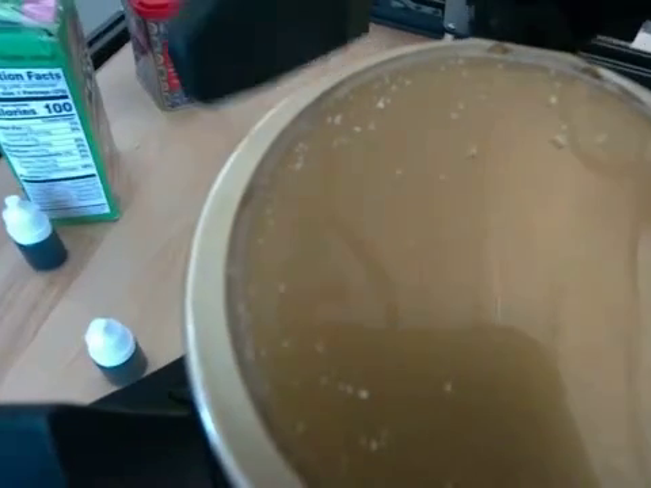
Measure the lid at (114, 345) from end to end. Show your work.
Physical span ≈ 2.2 cm
Opposite edges: (87, 332), (132, 355)
Span in pixels = √((132 − 87)² + (355 − 332)²) = 51 px
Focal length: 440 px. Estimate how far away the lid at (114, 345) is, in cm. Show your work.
Distance from the camera = focal length × physical span / span in pixels = 440 × 2.2 / 51 = 19.0 cm
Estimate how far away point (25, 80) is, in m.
0.19
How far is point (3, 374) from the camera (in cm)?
21.0
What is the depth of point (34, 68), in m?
0.19
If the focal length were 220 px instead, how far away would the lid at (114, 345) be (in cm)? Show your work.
Distance from the camera = focal length × physical span / span in pixels = 220 × 2.2 / 51 = 9.5 cm
